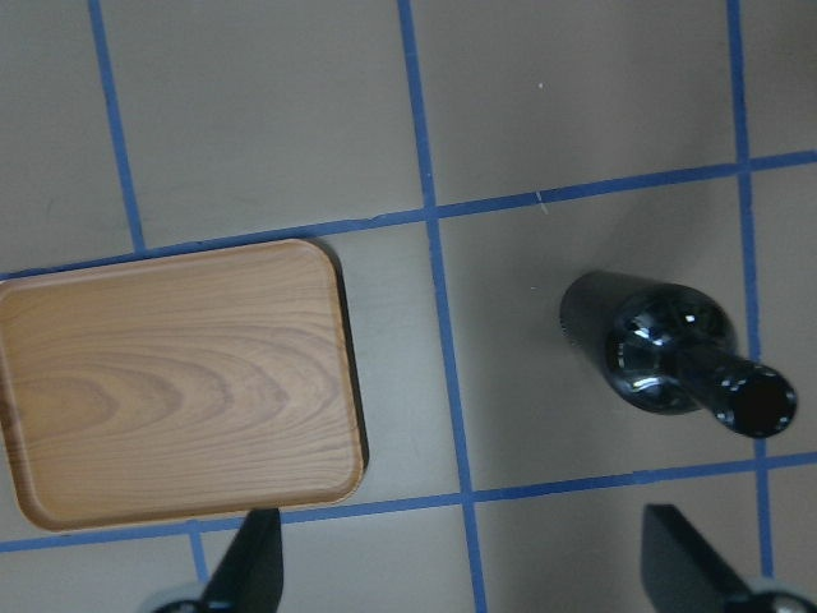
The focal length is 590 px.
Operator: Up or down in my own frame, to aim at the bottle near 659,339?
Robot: up
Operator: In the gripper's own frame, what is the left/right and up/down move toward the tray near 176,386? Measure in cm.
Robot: left: 21.2 / down: 4.4
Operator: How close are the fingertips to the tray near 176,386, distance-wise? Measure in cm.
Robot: 40.0
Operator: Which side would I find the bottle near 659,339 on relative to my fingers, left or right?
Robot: right
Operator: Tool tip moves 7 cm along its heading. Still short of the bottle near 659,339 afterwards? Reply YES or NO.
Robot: YES
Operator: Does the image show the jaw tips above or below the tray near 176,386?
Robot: below
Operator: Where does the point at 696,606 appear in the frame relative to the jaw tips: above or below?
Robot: below
